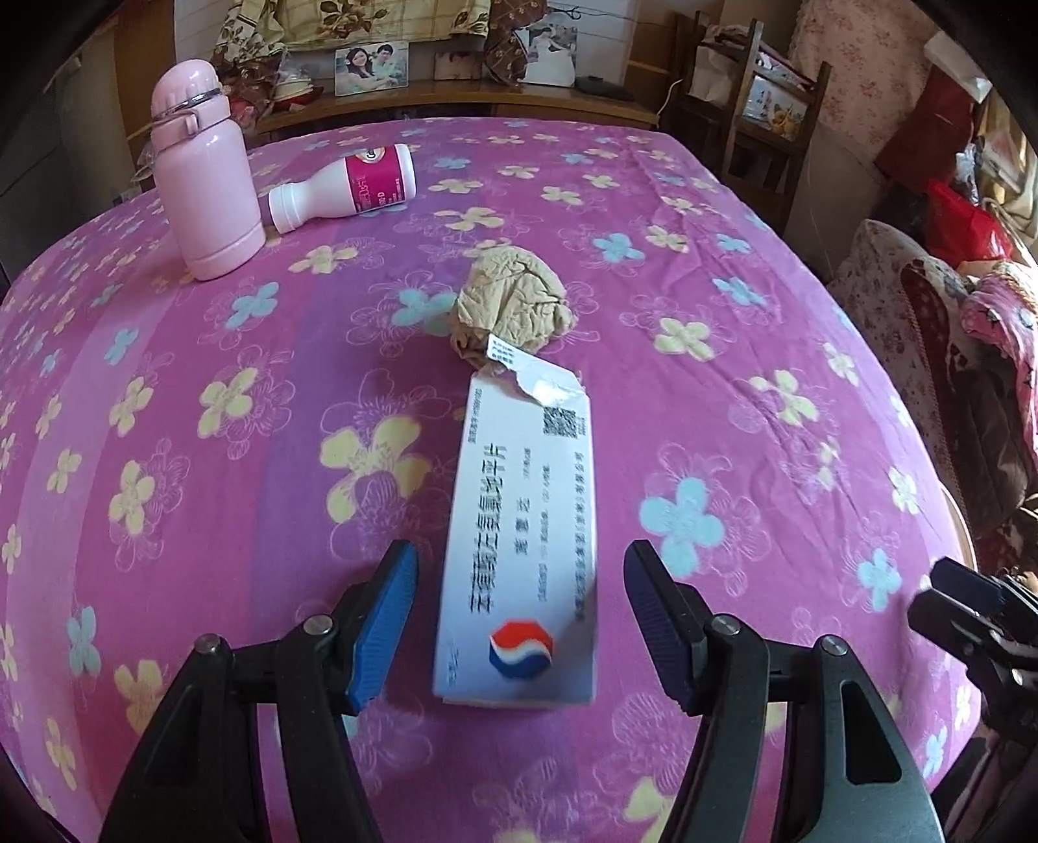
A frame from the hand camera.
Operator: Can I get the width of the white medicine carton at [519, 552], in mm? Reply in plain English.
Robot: Looks like 45 mm.
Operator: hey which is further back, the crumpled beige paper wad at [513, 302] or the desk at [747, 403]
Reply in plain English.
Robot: My answer is the desk.
